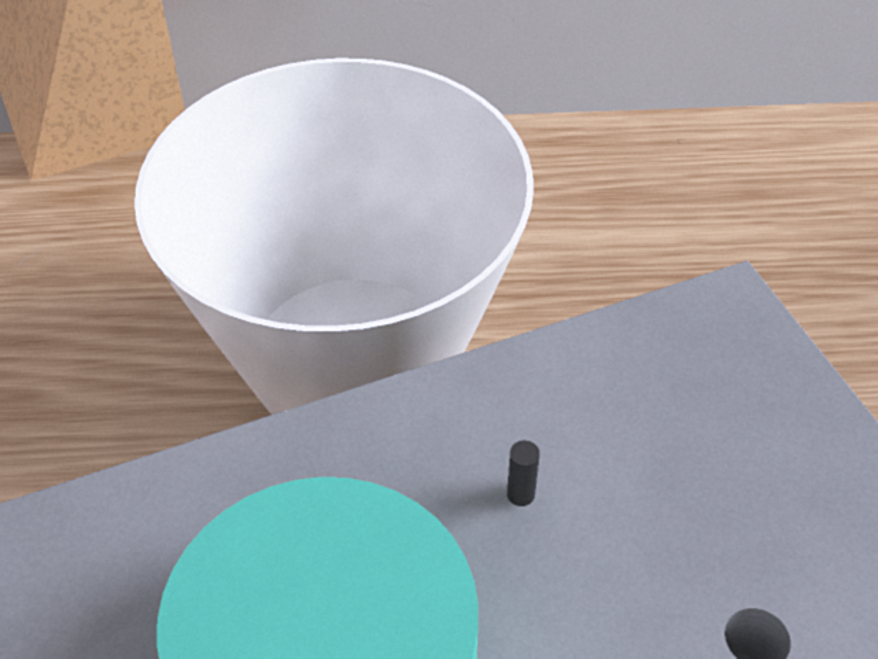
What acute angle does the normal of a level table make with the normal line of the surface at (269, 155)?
About 75 deg
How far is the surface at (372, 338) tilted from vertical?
About 14 deg
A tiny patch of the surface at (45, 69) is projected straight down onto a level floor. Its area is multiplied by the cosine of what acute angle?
About 66 deg
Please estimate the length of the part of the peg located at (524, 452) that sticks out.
About 0.4 inches
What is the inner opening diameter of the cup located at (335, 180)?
About 3.2 inches
